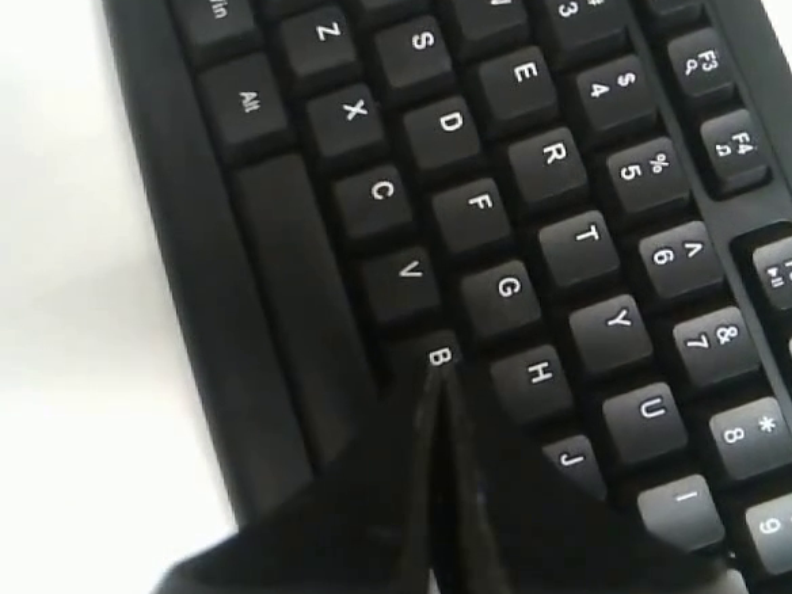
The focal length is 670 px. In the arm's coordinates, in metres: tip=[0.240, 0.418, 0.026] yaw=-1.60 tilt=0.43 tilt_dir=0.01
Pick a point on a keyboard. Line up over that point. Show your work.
Keyboard: at (547, 171)
Where the gripper would land: (440, 431)
Error right in the picture ~ 0.021 m
Error up in the picture ~ 0.054 m
Picture right, in the arm's axes = (cos(yaw), sin(yaw)) = (cos(-1.60), sin(-1.60)) = (-0.029, -1.000)
Picture up, in the arm's axes = (-sin(yaw), cos(yaw)) = (1.000, -0.029)
Move = error right * picture right + error up * picture up = 0.021 * (-0.029, -1.000) + 0.054 * (1.000, -0.029) = (0.053, -0.023) m
New position = tip + move = (0.240, 0.418) + (0.053, -0.023) = (0.293, 0.395) m
Length of the move = sqrt(0.053**2 + (-0.023)**2) = 0.058 m
Lined up to begin with (within 0.02 m)? 0.058 >= 0.02, so no
